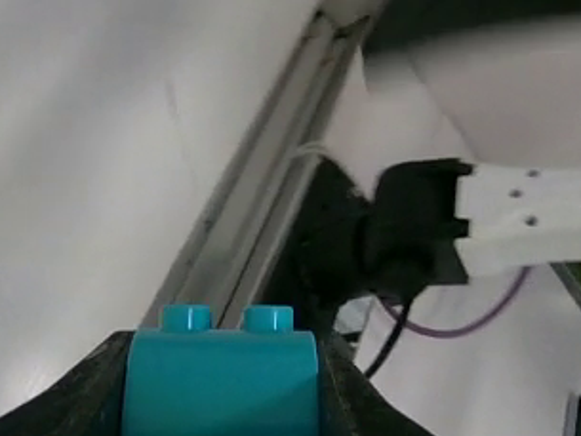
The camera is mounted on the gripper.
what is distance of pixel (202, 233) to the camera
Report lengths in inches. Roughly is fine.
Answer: 22in
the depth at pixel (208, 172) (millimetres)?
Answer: 561mm
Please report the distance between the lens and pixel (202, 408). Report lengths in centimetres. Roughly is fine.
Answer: 12cm
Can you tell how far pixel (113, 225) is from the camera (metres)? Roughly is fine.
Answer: 0.48m
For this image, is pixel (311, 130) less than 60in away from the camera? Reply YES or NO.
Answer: YES
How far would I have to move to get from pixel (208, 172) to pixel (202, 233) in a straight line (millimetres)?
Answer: 46mm
